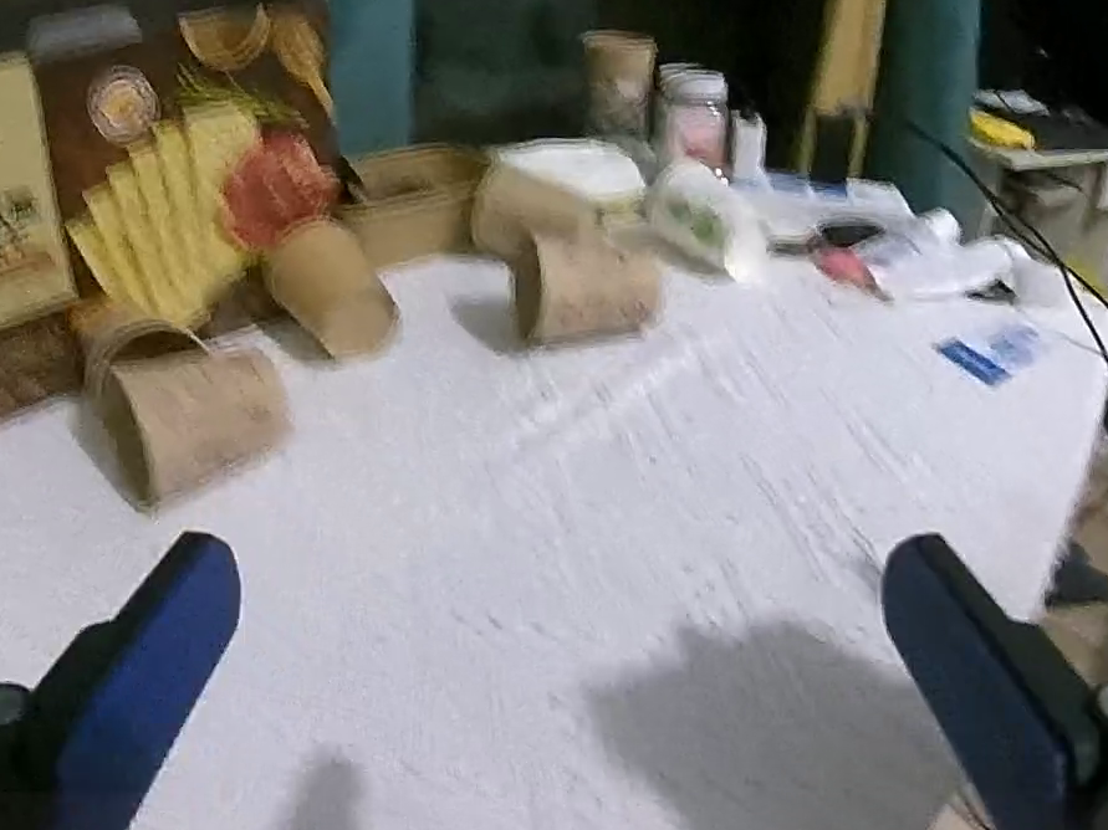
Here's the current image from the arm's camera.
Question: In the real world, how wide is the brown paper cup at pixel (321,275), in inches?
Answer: Roughly 2.3 in.

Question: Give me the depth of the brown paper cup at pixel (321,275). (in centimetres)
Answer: I'd say 46.5 cm.

